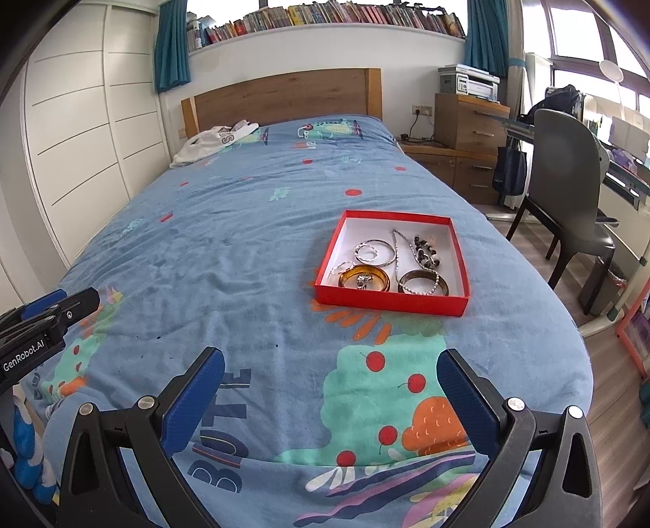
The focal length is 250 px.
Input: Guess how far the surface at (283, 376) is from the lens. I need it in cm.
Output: about 26.2 cm
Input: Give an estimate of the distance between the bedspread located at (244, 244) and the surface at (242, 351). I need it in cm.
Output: about 23.9 cm
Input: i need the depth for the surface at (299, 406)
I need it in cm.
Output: about 23.7 cm
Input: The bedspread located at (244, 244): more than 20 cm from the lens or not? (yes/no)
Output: yes
